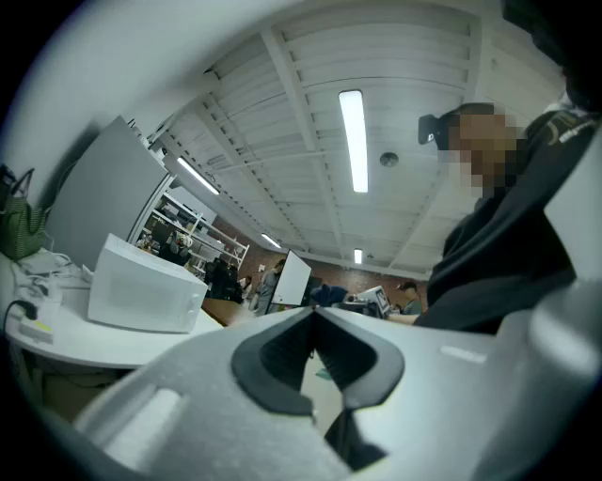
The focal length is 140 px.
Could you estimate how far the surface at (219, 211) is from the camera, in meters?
3.751 m.
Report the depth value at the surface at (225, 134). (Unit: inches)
68.9 in.
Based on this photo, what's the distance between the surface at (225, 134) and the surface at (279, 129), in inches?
38.6 in.
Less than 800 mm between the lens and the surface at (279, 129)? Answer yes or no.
No.
